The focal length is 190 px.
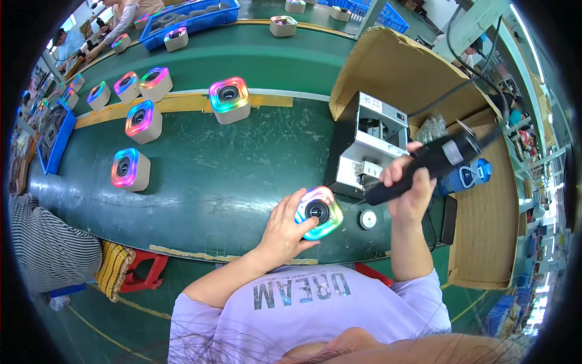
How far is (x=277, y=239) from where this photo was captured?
0.313 m

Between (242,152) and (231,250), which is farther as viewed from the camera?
(242,152)

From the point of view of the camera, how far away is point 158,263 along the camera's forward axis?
779 millimetres

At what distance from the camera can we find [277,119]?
44.4 centimetres

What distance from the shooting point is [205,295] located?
0.921 ft

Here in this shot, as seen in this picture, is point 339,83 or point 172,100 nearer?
point 339,83

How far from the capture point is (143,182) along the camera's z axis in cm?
35.2

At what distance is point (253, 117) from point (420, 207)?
40.6cm

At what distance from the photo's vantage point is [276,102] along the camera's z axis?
44.9cm

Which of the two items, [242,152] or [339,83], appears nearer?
[339,83]

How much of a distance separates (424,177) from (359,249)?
0.284 metres

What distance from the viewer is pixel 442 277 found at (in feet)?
1.432

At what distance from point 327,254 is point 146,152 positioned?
1.723ft

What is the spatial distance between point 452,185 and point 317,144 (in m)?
0.410

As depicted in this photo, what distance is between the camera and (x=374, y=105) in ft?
1.052

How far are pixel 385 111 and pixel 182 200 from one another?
1.566 feet

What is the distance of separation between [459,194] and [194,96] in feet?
3.092

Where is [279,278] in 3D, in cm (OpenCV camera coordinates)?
(-2.5, 16.0, 29.9)

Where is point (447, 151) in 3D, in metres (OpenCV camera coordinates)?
(0.164, -0.038, 0.148)

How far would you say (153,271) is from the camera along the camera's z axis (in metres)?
0.749

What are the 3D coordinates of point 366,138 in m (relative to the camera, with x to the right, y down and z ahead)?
(0.127, -0.085, 0.302)
